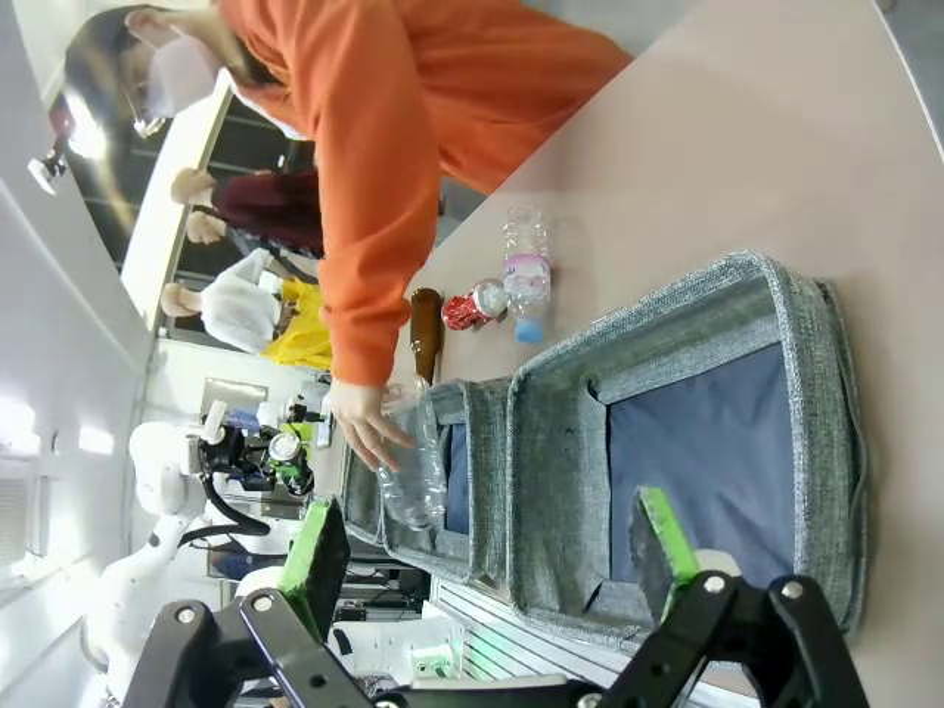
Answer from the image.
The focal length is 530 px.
Can you measure the small plastic bottle at <525, 235> to the square grey woven-fabric basket at <742, 306>? Use centimetres. Format: JSON
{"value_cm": 34.6}
please estimate depth for the small plastic bottle at <525, 235>
Use centimetres. Format: JSON
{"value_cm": 61.9}
How much jaw opening does the small plastic bottle at <525, 235> require? Use centimetres. Format: JSON
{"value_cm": 5.0}
